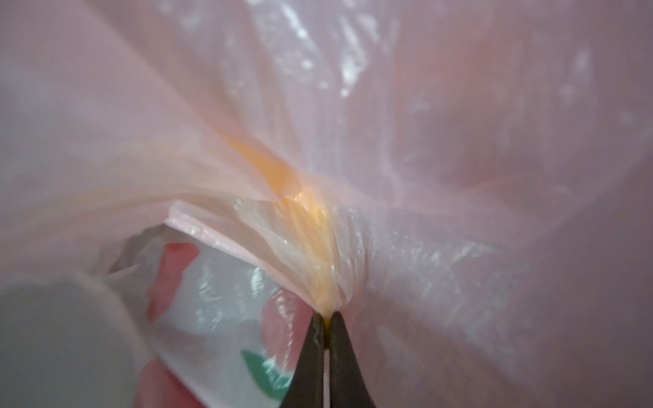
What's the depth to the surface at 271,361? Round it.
0.12 metres

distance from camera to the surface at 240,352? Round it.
0.13 metres

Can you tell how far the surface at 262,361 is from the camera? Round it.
0.13 metres

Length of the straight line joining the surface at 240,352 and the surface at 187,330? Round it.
0.04 metres

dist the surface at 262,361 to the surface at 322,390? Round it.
0.08 metres

